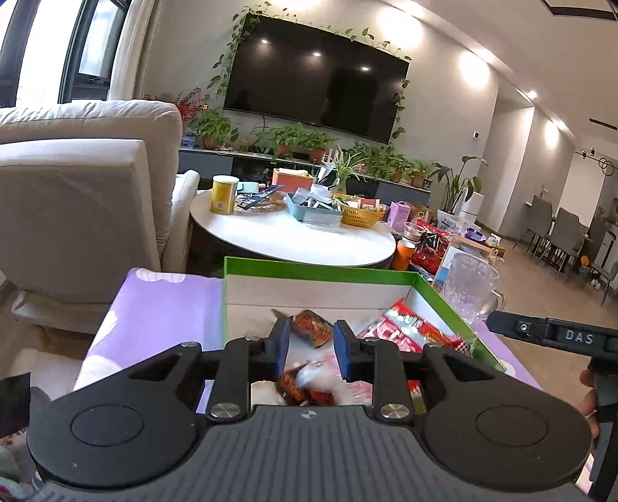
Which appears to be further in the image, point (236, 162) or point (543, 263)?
point (543, 263)

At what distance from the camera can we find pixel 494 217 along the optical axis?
3.605 m

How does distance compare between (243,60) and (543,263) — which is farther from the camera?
(543,263)

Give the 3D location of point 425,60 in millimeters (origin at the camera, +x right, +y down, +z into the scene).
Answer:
(1197, -2037, 2281)

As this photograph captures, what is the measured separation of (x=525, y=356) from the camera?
4.377ft

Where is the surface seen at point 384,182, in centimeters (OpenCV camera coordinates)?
(72.3, -73.3, 263.9)

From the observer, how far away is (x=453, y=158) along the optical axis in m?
2.887

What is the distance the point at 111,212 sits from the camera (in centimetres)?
41.6

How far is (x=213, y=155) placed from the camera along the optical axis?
2133mm

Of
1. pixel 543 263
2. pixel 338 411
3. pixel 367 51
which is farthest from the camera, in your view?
pixel 543 263

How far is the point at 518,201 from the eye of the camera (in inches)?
134.50

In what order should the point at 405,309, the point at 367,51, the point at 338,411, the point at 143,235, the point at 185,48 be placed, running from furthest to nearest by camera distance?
the point at 367,51 > the point at 185,48 > the point at 143,235 > the point at 405,309 > the point at 338,411

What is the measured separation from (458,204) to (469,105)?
47.51 inches

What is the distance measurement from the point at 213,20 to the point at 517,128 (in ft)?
13.247

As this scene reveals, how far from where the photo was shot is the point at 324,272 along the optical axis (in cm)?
37.1

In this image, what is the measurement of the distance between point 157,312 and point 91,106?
17.11 inches

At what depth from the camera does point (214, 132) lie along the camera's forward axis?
209.6 centimetres

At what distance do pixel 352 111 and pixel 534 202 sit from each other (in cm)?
297.9

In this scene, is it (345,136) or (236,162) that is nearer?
(236,162)

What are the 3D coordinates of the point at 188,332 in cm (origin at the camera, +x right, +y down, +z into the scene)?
(-13.5, 8.2, 29.7)

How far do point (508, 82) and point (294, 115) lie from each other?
9.793 ft

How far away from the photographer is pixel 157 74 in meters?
1.802

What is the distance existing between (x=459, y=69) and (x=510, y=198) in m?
1.966
